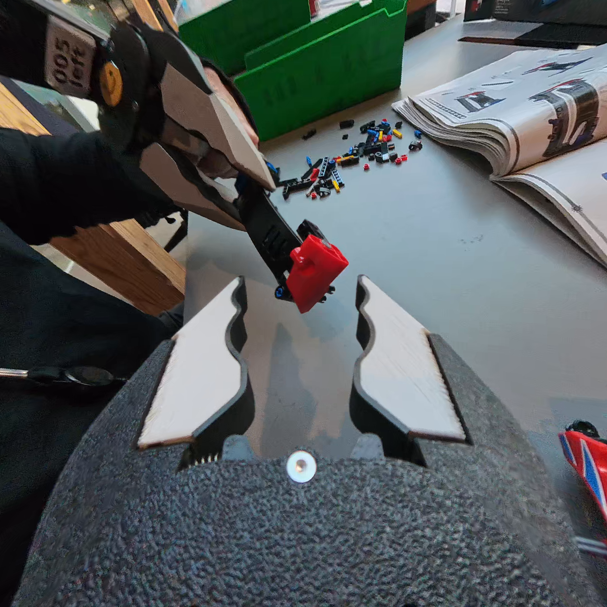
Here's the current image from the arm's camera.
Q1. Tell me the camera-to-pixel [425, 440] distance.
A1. Looks like 61 millimeters.

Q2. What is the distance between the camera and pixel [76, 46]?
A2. Somewhere near 160 millimeters.

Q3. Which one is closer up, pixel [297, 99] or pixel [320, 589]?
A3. Pixel [320, 589] sits closer.

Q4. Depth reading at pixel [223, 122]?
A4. Somewhere near 148 millimeters.

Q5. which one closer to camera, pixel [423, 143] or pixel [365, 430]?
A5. Pretty sure it's pixel [365, 430].

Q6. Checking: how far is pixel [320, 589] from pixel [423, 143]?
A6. Roughly 404 millimeters.

